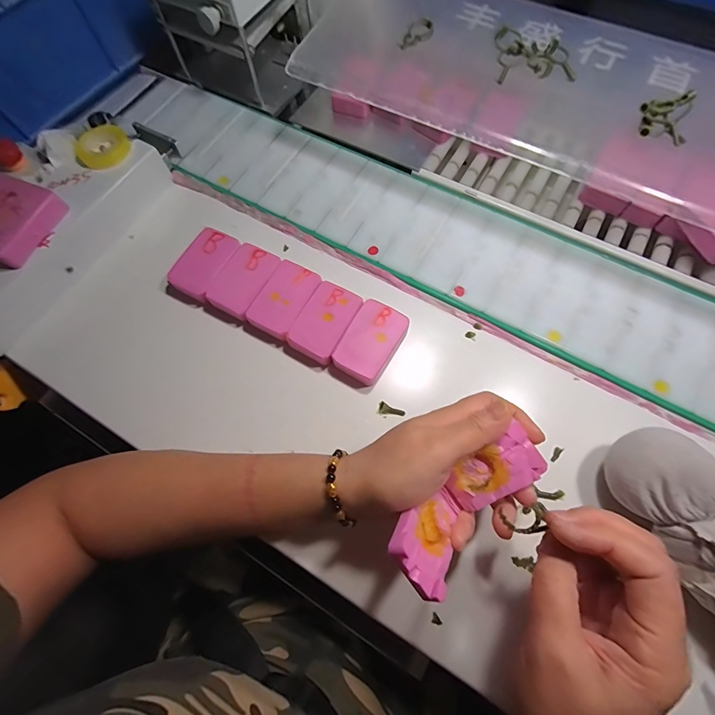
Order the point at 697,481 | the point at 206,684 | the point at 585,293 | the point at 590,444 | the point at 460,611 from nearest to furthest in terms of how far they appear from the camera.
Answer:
1. the point at 206,684
2. the point at 697,481
3. the point at 460,611
4. the point at 590,444
5. the point at 585,293

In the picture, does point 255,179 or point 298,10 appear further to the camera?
point 298,10

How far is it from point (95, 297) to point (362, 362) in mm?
310

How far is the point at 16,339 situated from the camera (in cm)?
35.7

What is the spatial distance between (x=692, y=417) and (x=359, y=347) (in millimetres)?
288

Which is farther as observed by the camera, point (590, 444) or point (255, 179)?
point (255, 179)

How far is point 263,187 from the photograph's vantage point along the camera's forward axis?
406 millimetres

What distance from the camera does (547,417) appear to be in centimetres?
31.6

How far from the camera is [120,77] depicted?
48.6 centimetres

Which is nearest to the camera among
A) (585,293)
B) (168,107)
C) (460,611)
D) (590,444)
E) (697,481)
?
(697,481)

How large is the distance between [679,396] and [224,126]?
1.810ft

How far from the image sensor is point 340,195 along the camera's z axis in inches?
15.62

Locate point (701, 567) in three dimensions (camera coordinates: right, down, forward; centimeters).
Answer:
(22.5, 13.7, 23.8)

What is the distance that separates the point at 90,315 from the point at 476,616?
18.43 inches

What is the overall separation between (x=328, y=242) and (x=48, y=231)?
0.864ft

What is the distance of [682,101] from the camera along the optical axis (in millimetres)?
278

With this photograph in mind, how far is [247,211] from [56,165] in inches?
7.65

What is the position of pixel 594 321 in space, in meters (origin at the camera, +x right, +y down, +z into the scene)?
(0.218, -0.033, 0.335)

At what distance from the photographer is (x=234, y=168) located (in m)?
0.41

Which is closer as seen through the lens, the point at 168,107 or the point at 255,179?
the point at 255,179

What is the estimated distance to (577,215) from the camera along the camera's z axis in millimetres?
388

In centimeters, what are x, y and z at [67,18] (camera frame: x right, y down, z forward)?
(-34.2, -39.9, 42.9)

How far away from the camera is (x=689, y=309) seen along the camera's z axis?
0.34 metres
